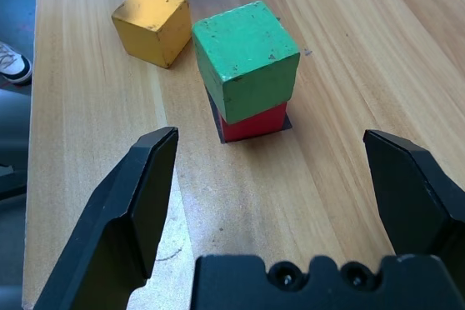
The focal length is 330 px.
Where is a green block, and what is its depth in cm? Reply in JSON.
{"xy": [247, 53], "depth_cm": 15.2}
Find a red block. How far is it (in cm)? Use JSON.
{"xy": [267, 122], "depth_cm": 20.6}
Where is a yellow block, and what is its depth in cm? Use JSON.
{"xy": [152, 19], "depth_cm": 22.1}
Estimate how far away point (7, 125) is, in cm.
41.2
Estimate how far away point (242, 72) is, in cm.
14.6
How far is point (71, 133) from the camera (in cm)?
22.1
